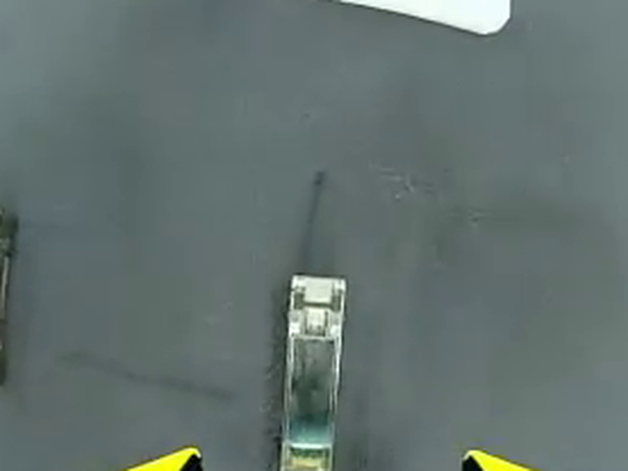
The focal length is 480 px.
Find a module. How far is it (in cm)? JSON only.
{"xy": [308, 381], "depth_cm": 13.2}
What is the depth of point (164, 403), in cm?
13.2
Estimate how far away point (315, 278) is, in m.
0.132
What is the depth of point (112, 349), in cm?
13.1
